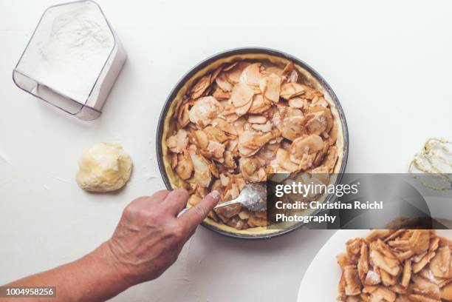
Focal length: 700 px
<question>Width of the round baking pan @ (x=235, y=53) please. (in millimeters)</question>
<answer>260 millimeters</answer>
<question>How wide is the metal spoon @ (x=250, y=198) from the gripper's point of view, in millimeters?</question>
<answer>37 millimeters</answer>
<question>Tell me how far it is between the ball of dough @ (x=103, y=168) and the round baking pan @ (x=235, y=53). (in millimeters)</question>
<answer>249 millimeters</answer>
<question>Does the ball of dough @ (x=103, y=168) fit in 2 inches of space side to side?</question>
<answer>No</answer>
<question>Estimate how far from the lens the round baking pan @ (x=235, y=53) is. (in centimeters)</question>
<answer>96 centimeters</answer>
